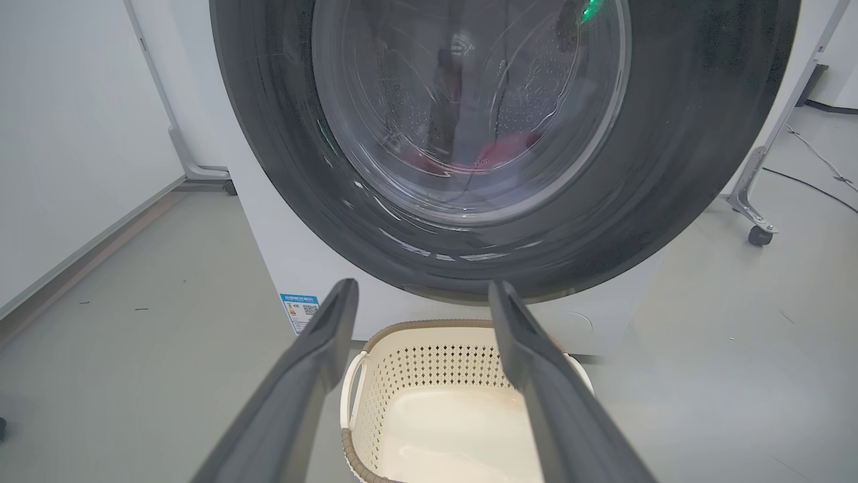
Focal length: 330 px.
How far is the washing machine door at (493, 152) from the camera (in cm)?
31.3
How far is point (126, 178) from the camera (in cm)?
89.6
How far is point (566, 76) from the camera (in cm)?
34.4
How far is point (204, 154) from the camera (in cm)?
112.9
